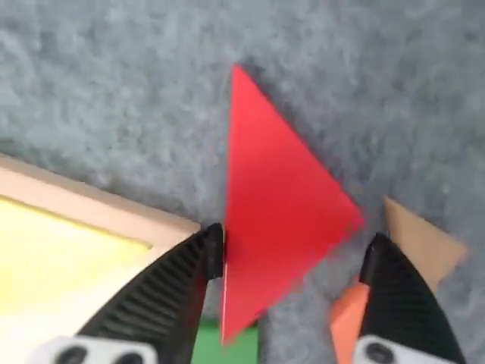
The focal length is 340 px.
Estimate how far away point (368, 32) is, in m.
0.11
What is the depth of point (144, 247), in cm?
12.2
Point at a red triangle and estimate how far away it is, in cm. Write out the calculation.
Pixel: (276, 189)
Endpoints: (225, 204), (358, 209)
Size in pixels = √((358 - 225)² + (209 - 204)²) = 133 px
Real size ≈ 4.5 cm
Distance from the camera = focal length × real size / size in pixels = 340 × 4.5 / 133 = 11.5 cm
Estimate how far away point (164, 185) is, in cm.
12.5
